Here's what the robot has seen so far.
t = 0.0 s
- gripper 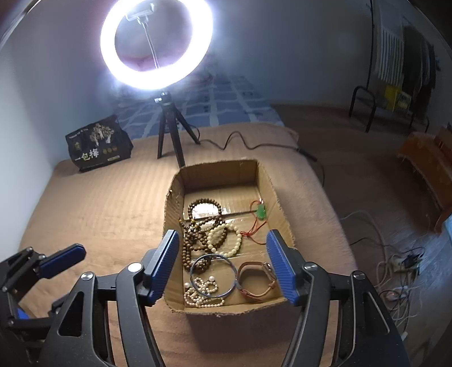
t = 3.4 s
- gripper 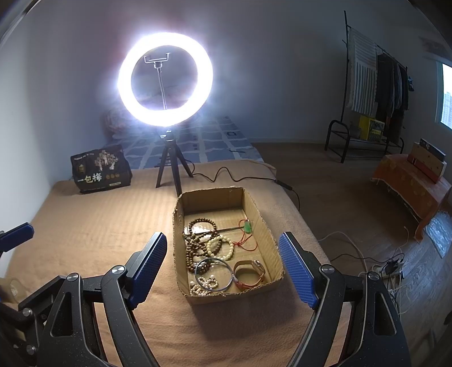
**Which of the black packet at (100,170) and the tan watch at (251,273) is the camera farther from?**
the black packet

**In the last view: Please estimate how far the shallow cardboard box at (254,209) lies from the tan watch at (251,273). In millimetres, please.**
143 millimetres

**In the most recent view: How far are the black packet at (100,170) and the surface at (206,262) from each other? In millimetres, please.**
About 503 millimetres, straight-line.

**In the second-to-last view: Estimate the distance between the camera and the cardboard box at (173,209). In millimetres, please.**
It's roughly 297 millimetres from the lens.

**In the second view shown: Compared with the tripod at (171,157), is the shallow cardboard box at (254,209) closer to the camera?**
Yes

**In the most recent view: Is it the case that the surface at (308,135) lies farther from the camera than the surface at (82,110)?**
Yes

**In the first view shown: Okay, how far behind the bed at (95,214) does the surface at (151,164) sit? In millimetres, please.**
Something like 118 millimetres.

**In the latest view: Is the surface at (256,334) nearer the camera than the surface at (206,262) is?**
Yes

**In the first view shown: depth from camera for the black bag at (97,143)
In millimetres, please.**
That's 449 millimetres.

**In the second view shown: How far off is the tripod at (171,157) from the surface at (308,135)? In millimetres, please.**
It's about 1865 millimetres.

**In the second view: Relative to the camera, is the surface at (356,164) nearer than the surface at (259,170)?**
No

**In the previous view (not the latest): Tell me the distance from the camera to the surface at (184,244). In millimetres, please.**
279 millimetres from the camera.

